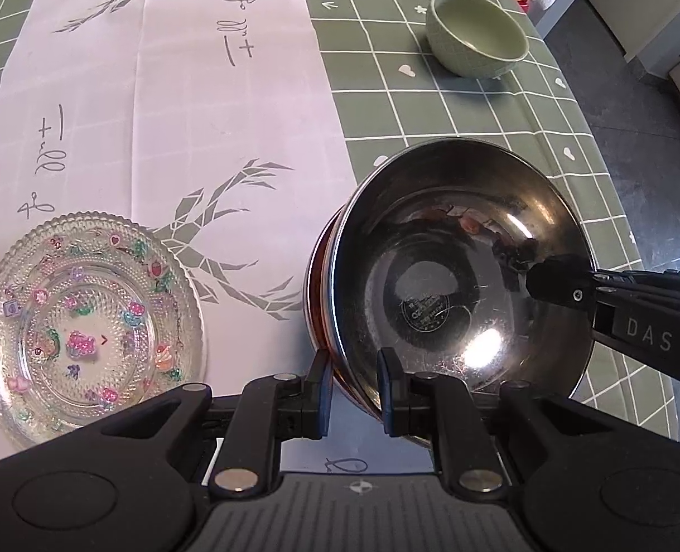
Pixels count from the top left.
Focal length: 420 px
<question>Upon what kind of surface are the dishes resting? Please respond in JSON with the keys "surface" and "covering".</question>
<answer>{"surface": "table", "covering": "patterned cloth"}</answer>
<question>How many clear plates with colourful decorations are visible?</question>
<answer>There is one clear plate with colourful decorations.</answer>
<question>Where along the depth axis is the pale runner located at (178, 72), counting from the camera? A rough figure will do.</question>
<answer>About 11 inches.</answer>
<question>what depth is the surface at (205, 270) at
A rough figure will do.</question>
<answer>It's roughly 10 inches from the lens.</answer>
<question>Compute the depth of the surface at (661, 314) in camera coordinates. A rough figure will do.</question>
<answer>Roughly 4 inches from the viewpoint.</answer>
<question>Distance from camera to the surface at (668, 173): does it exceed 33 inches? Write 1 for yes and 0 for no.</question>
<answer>1</answer>
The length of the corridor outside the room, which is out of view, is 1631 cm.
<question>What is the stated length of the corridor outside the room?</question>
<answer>1631 cm</answer>
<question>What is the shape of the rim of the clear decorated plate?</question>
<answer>Round, with a scalloped edge</answer>
